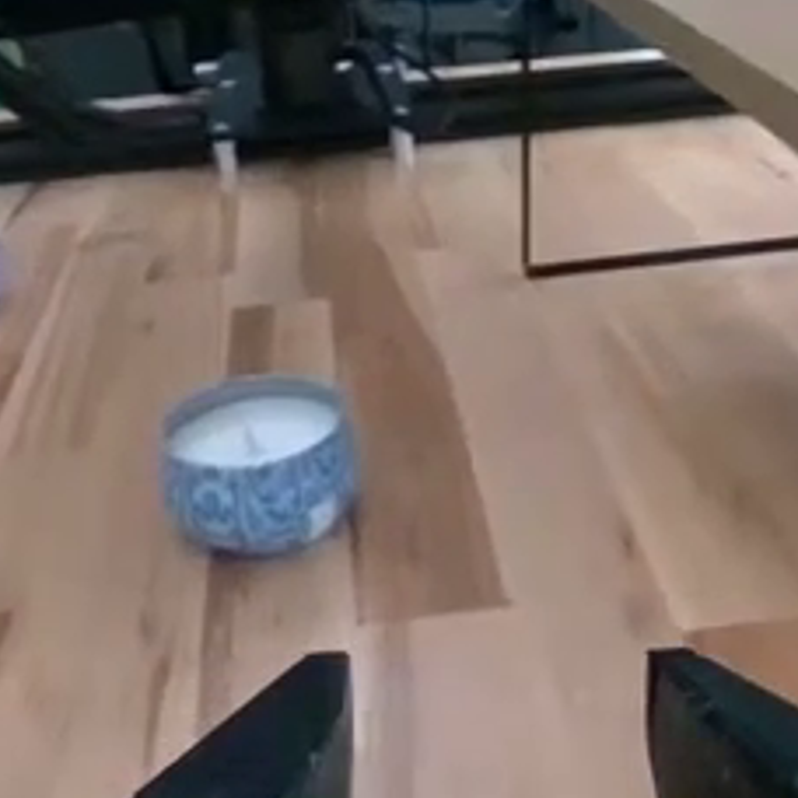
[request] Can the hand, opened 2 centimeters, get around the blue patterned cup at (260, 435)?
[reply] No.
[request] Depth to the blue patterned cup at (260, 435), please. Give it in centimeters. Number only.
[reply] 35.9
